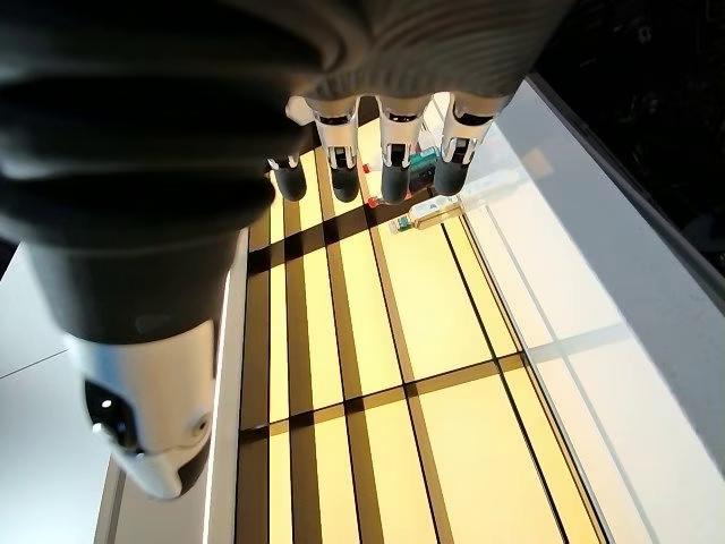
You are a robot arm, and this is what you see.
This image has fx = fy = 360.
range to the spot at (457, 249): 854 mm.
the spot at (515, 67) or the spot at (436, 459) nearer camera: The spot at (515, 67).
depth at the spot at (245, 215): 67 mm.
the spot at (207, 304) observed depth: 72 mm.
